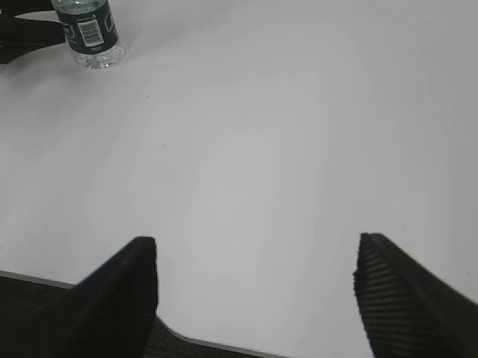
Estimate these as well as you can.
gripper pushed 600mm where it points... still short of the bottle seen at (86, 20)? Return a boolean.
False
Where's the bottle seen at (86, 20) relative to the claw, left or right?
It's left for the bottle seen at (86, 20).
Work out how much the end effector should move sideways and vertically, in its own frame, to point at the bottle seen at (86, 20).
It's 180mm left and 51mm up.
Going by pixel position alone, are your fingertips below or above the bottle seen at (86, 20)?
The fingertips appear below the bottle seen at (86, 20) in the picture.
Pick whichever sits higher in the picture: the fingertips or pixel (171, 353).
In the picture, the fingertips appear higher than pixel (171, 353).
